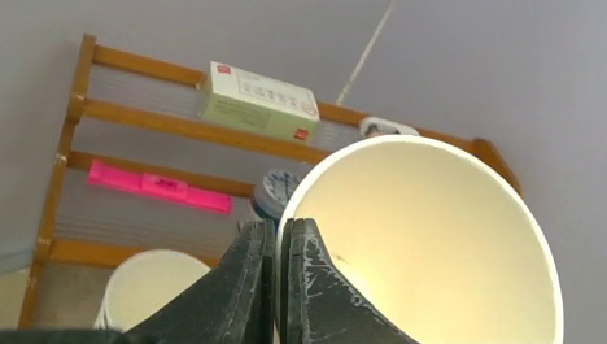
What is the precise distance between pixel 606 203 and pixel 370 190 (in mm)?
535

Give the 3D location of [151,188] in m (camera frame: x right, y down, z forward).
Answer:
(-0.162, 0.017, 0.599)

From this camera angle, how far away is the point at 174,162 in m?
0.684

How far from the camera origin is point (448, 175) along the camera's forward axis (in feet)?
0.555

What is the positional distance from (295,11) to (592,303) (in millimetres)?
487

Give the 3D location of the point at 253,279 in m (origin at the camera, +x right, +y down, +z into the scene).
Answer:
(-0.009, 0.019, 0.101)

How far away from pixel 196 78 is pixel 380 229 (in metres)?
0.411

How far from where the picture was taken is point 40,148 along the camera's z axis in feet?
1.946

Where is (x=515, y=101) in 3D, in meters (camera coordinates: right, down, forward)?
(0.258, -0.086, 0.669)

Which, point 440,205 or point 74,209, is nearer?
point 440,205

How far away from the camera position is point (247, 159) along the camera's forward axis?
0.715m

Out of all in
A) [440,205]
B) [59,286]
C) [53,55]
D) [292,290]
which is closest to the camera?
[292,290]

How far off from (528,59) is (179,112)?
1.348ft

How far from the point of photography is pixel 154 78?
1.813 feet

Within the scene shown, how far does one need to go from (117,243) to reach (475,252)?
1.483 feet

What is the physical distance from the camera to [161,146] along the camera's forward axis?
662 millimetres

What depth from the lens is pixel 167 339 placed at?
7.4 centimetres

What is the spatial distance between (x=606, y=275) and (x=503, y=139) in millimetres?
192

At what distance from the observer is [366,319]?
84 mm

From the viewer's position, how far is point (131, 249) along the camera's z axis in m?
0.538

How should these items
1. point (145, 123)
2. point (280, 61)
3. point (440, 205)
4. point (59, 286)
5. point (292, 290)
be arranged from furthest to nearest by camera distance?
point (280, 61) → point (59, 286) → point (145, 123) → point (440, 205) → point (292, 290)

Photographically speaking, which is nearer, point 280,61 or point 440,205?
point 440,205

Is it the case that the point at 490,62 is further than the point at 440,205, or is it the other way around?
the point at 490,62
